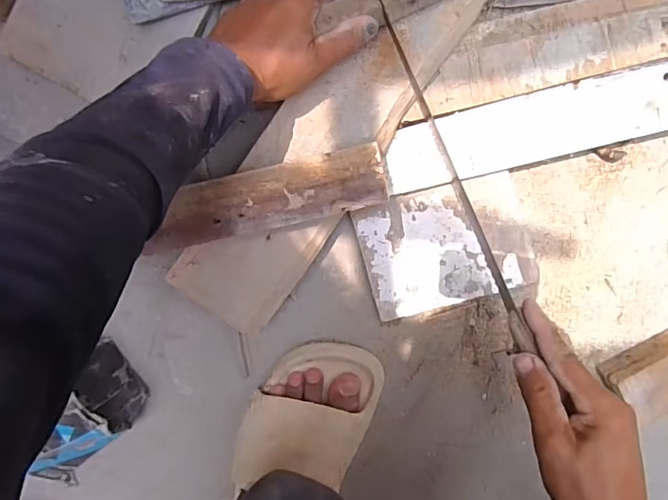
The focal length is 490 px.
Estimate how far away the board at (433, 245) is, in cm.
51.5
